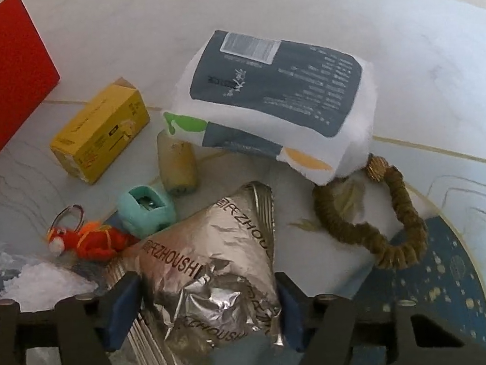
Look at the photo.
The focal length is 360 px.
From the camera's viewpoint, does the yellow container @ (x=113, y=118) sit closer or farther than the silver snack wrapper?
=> Farther
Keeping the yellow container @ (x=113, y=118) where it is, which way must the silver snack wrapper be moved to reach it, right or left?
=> Left
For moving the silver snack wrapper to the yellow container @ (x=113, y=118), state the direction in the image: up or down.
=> Up
